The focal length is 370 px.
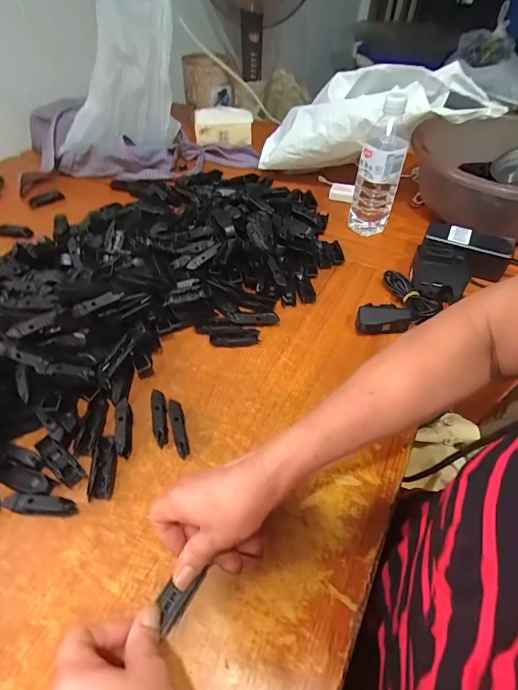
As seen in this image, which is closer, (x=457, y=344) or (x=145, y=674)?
(x=145, y=674)

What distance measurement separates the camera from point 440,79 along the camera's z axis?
58.3cm

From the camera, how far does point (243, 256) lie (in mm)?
560

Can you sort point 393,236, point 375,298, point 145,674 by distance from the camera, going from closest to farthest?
point 145,674 < point 375,298 < point 393,236

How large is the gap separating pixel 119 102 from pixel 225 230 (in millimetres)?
401

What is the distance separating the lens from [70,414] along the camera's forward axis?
40.9 centimetres

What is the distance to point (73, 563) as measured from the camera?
1.102ft

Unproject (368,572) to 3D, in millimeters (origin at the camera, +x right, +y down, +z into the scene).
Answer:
(97, 202, 331)

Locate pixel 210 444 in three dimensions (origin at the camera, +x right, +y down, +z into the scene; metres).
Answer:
(-0.054, 0.110, 0.413)

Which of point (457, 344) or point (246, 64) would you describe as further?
point (246, 64)

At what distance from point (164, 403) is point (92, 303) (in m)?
0.161

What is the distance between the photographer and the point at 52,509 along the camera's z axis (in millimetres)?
346

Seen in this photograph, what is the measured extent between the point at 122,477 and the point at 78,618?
119 mm

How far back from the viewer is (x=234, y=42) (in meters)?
1.389

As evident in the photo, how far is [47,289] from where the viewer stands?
482 mm

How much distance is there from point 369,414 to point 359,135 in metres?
0.543

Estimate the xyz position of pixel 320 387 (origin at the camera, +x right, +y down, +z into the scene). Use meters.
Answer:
(0.076, 0.052, 0.462)

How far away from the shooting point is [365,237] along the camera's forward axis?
660 millimetres

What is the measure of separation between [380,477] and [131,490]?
25.6cm

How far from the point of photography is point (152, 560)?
13.32 inches

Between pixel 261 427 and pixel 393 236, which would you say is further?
pixel 393 236

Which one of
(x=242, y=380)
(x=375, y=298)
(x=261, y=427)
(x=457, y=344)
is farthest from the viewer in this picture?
(x=375, y=298)

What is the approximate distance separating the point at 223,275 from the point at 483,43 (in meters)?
1.699
